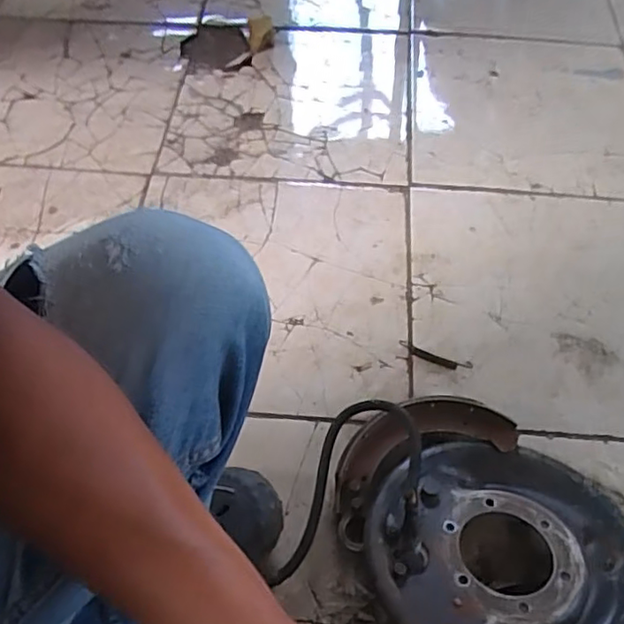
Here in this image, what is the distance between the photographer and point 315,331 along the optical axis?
2.661 feet

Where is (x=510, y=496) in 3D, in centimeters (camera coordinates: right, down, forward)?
(21.4, 20.0, 64.5)

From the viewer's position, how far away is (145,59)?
110.0cm

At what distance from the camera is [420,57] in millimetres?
1123

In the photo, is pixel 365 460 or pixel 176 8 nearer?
pixel 365 460

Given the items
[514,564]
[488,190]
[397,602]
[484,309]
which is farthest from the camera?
[488,190]

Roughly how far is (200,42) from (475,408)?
907mm

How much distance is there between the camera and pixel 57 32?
45.22 inches

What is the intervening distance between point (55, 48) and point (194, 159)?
0.386 meters

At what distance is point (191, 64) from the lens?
3.635 feet

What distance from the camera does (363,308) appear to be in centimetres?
83.6

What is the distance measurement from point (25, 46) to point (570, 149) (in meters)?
0.972

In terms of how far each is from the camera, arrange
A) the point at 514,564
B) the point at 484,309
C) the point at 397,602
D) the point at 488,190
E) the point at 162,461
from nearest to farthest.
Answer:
the point at 162,461 → the point at 397,602 → the point at 514,564 → the point at 484,309 → the point at 488,190

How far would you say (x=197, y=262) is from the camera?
314 mm

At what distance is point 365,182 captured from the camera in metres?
0.967

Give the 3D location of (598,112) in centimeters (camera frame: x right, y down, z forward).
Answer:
(47.9, -33.0, 103.2)

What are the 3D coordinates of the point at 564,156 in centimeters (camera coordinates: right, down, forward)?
(40.3, -24.7, 98.5)

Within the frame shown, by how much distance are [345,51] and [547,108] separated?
0.371 metres

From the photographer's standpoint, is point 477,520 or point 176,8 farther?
point 176,8

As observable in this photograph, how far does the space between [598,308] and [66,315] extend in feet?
2.350

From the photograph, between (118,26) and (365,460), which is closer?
(365,460)

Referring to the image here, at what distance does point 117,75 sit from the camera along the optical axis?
1.081m

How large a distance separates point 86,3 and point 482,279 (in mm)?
925
